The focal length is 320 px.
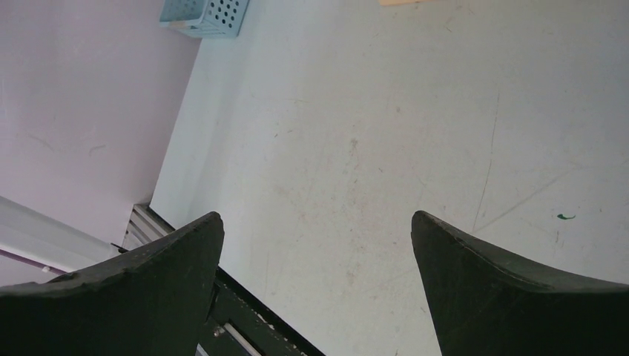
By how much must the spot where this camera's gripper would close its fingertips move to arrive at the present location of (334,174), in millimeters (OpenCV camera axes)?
(24, -23, 290)

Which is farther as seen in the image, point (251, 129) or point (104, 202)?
point (104, 202)

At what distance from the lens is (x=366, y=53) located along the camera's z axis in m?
0.441

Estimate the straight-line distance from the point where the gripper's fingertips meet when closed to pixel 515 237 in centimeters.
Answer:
24.1

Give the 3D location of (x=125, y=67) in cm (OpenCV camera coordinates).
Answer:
(-42.8, -24.9, 70.6)

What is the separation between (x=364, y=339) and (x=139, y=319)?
34.5 cm

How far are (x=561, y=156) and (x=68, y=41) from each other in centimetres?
82.7

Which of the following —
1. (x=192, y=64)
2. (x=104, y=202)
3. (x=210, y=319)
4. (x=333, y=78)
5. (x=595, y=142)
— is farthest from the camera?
(x=192, y=64)

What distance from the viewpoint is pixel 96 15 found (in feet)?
2.110

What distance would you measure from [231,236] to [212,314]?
13.7cm

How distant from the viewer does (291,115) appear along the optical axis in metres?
0.511

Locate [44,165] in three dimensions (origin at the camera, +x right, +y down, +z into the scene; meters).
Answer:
(-0.562, -0.028, 0.651)

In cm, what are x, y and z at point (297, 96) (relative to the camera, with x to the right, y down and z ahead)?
(-3.2, -13.0, 51.0)

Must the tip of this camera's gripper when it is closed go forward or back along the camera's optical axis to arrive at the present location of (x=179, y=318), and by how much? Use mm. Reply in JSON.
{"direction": "back", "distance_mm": 47}

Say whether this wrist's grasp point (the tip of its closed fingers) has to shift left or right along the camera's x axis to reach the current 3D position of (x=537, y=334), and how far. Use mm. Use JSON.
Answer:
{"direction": "right", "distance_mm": 45}

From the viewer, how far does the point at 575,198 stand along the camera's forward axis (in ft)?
0.903

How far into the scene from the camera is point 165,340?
9.3cm

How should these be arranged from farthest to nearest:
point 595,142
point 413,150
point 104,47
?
point 104,47
point 413,150
point 595,142

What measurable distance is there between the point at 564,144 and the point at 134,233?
2.780 ft

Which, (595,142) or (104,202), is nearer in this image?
(595,142)

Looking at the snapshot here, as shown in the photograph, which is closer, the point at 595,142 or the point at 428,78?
the point at 595,142

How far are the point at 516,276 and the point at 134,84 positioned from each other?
0.840 meters

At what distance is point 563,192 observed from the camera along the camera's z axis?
0.281 m

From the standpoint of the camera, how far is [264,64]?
577mm

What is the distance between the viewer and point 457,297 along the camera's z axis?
0.099 m

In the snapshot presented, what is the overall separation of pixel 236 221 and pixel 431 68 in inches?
15.05

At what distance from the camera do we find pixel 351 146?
0.429 meters
